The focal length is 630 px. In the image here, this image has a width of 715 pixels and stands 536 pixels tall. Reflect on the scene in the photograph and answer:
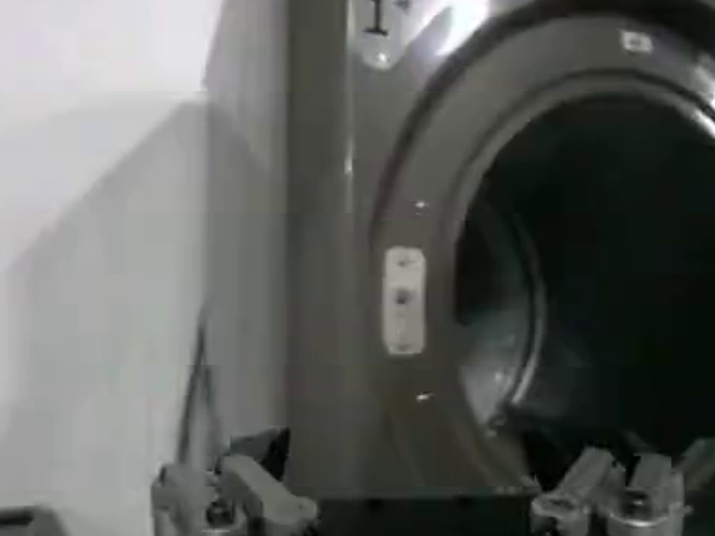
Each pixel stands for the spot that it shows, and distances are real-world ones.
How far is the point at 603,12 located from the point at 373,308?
1.139 ft

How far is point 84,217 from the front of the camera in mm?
1140

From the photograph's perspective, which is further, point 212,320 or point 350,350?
point 212,320

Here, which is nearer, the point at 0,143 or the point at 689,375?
the point at 689,375

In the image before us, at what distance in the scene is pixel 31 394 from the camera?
109.4 centimetres

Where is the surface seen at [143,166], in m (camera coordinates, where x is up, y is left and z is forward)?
(0.185, 0.391, 1.176)

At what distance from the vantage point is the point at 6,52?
44.24 inches

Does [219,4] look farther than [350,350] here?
Yes

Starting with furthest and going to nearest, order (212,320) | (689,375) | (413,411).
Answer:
(212,320) → (689,375) → (413,411)

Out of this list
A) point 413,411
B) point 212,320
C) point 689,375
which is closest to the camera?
point 413,411

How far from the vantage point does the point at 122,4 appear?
118.7 centimetres

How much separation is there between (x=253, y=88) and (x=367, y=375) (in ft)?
1.04

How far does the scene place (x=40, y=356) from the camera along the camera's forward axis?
1103mm

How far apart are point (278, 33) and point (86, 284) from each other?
0.77 m

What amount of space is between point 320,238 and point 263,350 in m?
0.13

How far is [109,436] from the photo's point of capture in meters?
1.12

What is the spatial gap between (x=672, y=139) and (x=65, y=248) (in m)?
0.97

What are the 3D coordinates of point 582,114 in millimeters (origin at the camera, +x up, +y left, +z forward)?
(142, -210, 581)

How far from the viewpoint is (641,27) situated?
57.8cm

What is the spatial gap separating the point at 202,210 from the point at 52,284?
0.954 feet

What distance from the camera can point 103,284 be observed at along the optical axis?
1.14 m

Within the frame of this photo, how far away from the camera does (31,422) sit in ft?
3.58

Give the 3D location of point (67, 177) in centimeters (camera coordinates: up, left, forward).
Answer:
(15.8, 51.1, 113.6)
